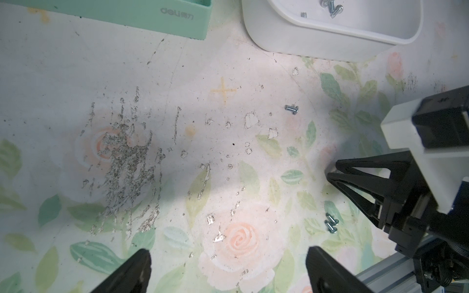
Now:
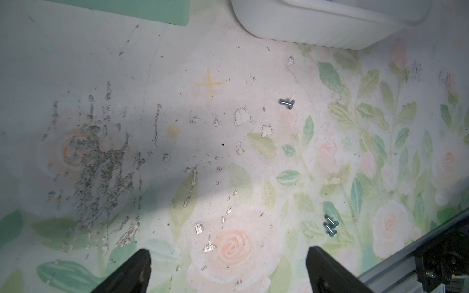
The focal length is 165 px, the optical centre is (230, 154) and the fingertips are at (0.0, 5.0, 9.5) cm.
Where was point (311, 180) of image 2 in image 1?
[313, 180]
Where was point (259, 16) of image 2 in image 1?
[268, 33]
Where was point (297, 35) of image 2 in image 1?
[301, 50]
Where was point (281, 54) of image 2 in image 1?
[286, 65]
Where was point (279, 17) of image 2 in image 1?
[286, 34]
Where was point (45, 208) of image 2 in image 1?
[79, 194]
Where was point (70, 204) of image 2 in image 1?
[100, 192]
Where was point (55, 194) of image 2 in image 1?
[88, 182]
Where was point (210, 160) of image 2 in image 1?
[222, 158]
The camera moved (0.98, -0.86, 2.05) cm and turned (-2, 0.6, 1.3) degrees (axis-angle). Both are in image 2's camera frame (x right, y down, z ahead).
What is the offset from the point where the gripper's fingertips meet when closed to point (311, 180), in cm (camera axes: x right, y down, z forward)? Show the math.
In image 1: (313, 180)
Lens distortion: small
With the camera's turn undone = (313, 180) rotated by (2, -0.6, -1.3) degrees = (311, 172)
Parallax in y = 172 - 180 = -8 px, too small to triangulate
Depth ~ 22.3 cm
Right of the camera ~ 11.0 cm
Down from the camera ~ 3.2 cm
From the fingertips = (right, down, depth) - fingertips = (11.0, 3.2, 22.3) - (0.0, 5.0, 9.5) = (11.0, -1.8, 12.8) cm
Between the fingers? no
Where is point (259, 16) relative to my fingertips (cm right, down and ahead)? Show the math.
In image 1: (268, 33)
Lens distortion: small
With the camera's turn undone = (268, 33) rotated by (2, -0.6, -1.3) degrees = (264, 23)
Parallax in y = 23 - 16 = 7 px, too small to triangulate
Depth ~ 16.4 cm
Right of the camera ~ 2.9 cm
Down from the camera ~ -12.9 cm
From the fingertips = (right, down, depth) - fingertips = (2.9, -12.9, 16.4) - (0.0, 5.0, 9.5) = (2.9, -17.9, 6.9) cm
Between the fingers? no
